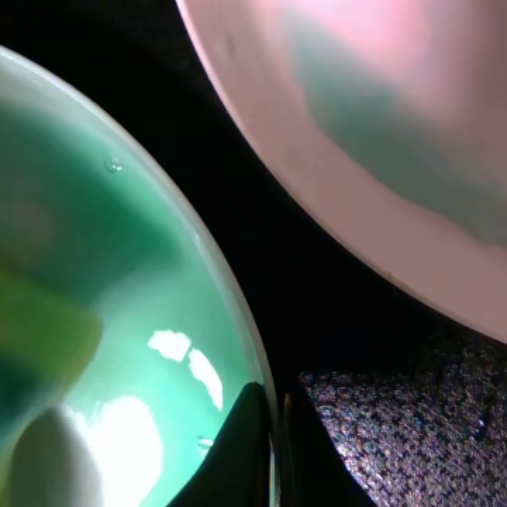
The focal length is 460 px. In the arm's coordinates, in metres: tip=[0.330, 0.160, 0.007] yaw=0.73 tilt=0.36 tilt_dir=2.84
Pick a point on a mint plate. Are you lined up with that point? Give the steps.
Mint plate: at (31, 211)
Spot straight below the gripper: (275, 393)
Error right in the picture ≈ -0.060 m
Error up in the picture ≈ 0.042 m
Picture right, in the arm's axes = (cos(yaw), sin(yaw)) = (cos(0.73), sin(0.73)) = (0.745, 0.667)
Picture up, in the arm's axes = (-sin(yaw), cos(yaw)) = (-0.667, 0.745)
Move = error right * picture right + error up * picture up = -0.060 * (0.745, 0.667) + 0.042 * (-0.667, 0.745) = (-0.073, -0.009) m
New position = tip + move = (0.330, 0.160) + (-0.073, -0.009) = (0.257, 0.151) m
Distance to move = sqrt((-0.073)^2 + (-0.009)^2) = 0.074 m
Lined up (within 0.02 m)? 0.074 >= 0.02, so no
